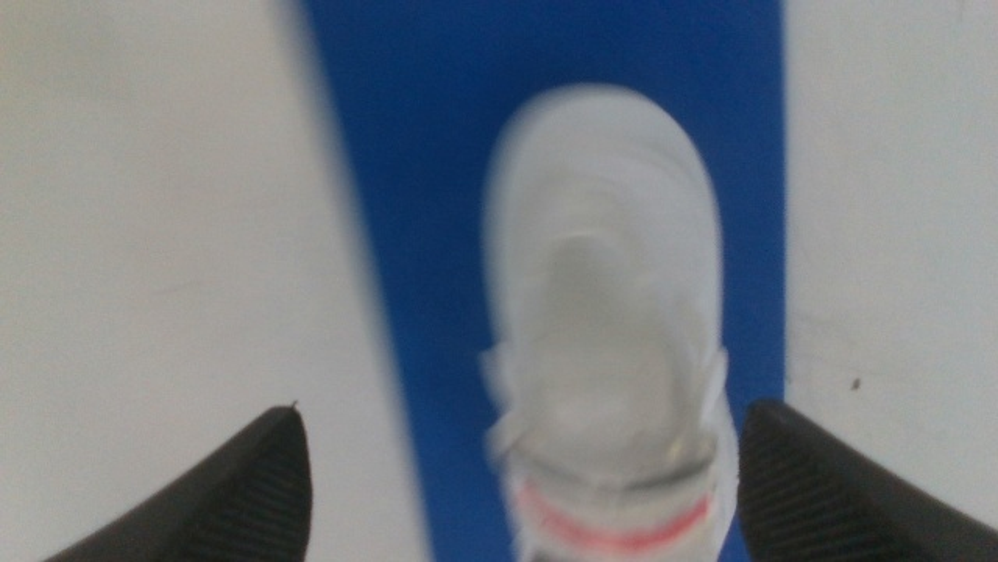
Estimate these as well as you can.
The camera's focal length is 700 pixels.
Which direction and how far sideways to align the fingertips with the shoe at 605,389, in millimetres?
25 millimetres right

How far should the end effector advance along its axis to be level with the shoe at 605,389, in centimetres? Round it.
7 centimetres

